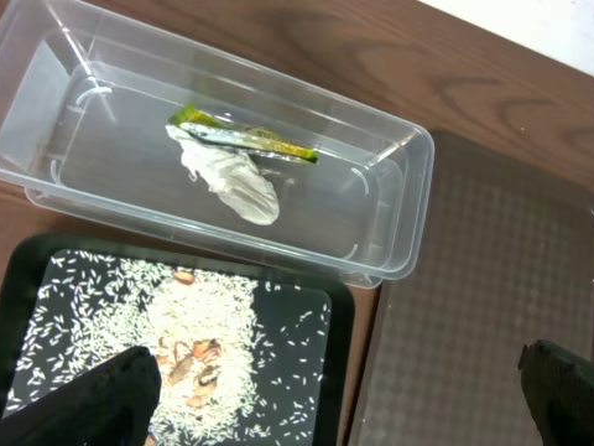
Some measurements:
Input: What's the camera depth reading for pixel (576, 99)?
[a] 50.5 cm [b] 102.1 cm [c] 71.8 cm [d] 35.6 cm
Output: [a] 50.5 cm
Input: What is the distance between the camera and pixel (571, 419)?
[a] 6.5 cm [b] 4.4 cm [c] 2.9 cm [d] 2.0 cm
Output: [a] 6.5 cm
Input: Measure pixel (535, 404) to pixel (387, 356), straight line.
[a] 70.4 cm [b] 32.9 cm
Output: [b] 32.9 cm
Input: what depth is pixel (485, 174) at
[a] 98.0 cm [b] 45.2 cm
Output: [b] 45.2 cm
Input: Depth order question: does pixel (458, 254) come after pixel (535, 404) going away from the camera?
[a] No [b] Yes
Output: [b] Yes
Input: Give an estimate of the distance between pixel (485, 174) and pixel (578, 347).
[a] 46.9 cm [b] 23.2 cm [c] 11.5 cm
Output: [b] 23.2 cm
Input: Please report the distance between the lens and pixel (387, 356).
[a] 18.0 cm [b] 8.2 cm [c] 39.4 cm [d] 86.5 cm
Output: [c] 39.4 cm
